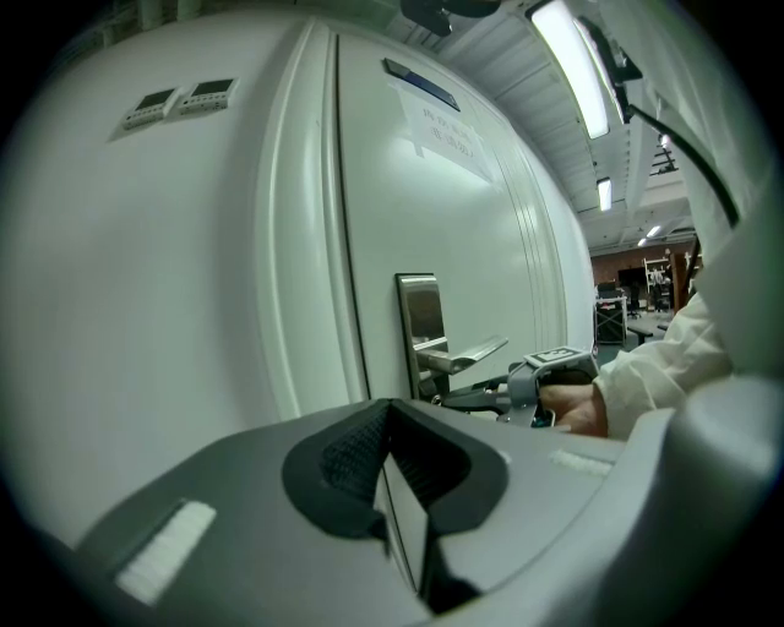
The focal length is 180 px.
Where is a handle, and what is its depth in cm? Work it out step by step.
Position in the image: (434, 360)
Edge pixels: (418, 362), (494, 352)
Size in the image = √((494 - 418)² + (362 - 352)²) = 77 px
Physical size ≈ 10.6 cm
Distance = focal length · physical size / size in the image = 180 · 10.6 / 77 = 24.8 cm
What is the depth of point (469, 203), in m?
0.35
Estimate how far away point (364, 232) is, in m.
0.23
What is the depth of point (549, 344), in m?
0.58
